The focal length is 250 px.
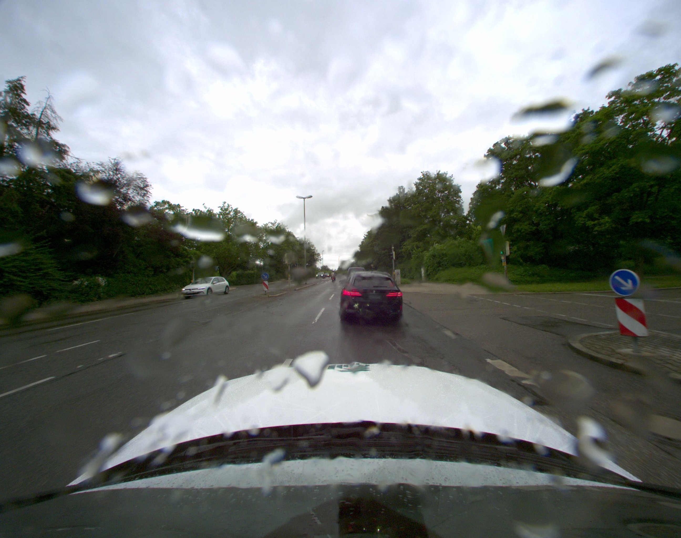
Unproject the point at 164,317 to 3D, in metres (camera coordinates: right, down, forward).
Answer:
(-6.56, 1.81, 9.23)

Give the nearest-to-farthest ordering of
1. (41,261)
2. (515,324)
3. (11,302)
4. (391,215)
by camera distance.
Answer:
(515,324) < (11,302) < (41,261) < (391,215)

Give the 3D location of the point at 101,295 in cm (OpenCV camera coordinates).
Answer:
(-1408, 159, 1470)

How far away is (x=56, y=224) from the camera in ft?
43.2

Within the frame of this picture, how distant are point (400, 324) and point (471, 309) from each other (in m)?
4.30

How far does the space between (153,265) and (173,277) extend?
2144mm

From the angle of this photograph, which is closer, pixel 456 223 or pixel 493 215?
pixel 493 215

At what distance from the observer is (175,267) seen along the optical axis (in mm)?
21365

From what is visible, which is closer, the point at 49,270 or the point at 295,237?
the point at 49,270

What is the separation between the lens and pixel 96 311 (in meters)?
12.4

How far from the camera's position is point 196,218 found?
47.8 m

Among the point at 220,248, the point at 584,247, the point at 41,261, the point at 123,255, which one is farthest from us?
the point at 220,248

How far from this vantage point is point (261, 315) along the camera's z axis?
49.4ft

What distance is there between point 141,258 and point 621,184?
108 feet

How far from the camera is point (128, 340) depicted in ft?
19.6

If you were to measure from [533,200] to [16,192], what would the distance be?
31339 mm

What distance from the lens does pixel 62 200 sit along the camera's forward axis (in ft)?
42.2

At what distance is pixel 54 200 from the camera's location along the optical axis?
13.8 metres

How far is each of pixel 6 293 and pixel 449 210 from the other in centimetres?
3940

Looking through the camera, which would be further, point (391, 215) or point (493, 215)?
point (391, 215)

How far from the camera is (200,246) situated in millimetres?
45145

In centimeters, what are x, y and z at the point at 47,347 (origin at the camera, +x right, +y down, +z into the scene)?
(-657, 173, 563)

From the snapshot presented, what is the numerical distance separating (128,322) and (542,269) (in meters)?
26.2
